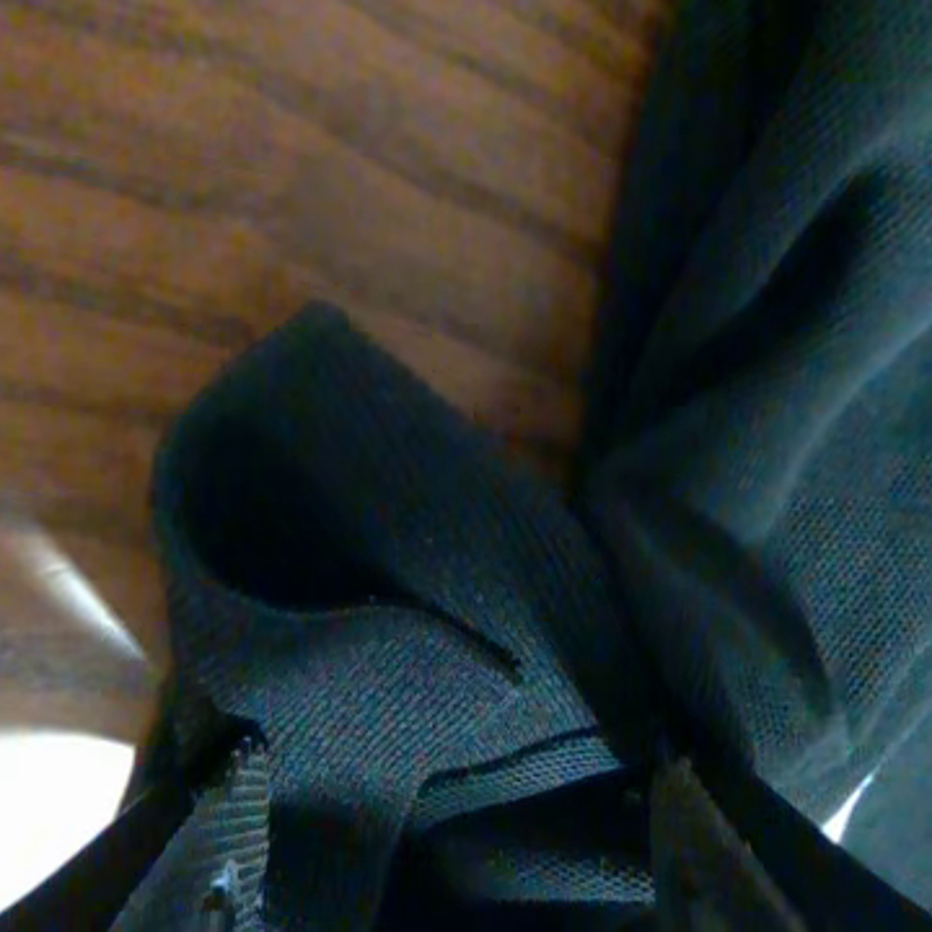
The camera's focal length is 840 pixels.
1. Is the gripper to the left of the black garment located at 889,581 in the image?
Yep
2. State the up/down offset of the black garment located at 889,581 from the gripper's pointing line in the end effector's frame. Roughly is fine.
1 centimeter up in the tool frame.
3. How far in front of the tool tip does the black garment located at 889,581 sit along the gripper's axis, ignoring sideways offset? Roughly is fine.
2 centimeters forward.
